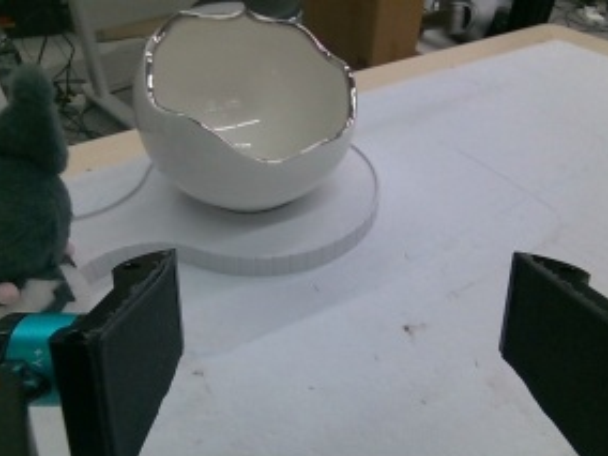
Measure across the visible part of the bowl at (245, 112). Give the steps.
Actual size ~ 12.7 cm
Edges: (135, 74), (349, 143)
Size in pixels = sqrt((349 - 135)**2 + (143 - 74)**2) = 225 px
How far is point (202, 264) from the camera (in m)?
0.281
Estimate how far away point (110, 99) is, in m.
1.764
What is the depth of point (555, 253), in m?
0.303
